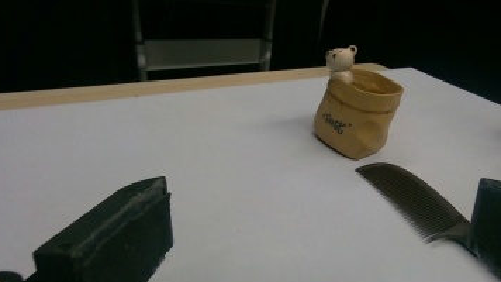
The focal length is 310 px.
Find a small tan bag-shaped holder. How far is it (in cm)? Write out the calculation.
Position in the image: (358, 107)
Opposite edges: (323, 99), (388, 125)
Apparent size = sqrt((388 - 323)**2 + (125 - 99)**2) = 70 px
Actual size ~ 7.4 cm
Distance from the camera = focal length * actual size / apparent size = 310 * 7.4 / 70 = 32.8 cm
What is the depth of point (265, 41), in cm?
188.3
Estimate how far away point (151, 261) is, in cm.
7.4
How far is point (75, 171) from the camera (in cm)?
24.8
